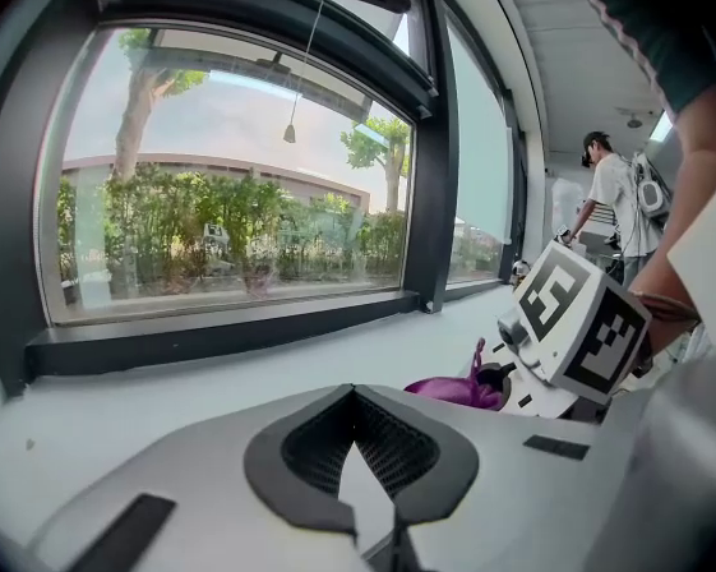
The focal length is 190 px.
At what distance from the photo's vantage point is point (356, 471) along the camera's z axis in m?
0.125

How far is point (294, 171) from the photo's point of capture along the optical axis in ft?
1.153

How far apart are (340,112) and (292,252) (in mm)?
362

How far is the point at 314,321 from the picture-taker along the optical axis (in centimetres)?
34.6

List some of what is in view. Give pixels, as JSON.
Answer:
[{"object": "person", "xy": [605, 197]}]

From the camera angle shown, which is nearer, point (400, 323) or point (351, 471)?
point (351, 471)

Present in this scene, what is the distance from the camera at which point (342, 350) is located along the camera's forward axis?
32.3 cm

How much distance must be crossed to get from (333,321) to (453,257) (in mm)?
738

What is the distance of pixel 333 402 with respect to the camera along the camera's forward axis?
7.7cm

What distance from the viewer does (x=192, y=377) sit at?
0.620 feet

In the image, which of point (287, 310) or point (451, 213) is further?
point (451, 213)

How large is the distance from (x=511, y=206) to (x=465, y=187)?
4.040 feet

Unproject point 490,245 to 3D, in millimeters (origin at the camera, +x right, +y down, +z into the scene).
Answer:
(1013, -311, 1308)

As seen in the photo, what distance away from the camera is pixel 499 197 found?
1329mm

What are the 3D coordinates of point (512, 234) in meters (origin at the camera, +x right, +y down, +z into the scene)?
(1.542, -0.523, 1.621)

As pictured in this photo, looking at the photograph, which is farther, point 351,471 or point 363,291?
point 363,291

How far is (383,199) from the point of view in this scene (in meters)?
0.526

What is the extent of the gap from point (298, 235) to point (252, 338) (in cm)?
22.7
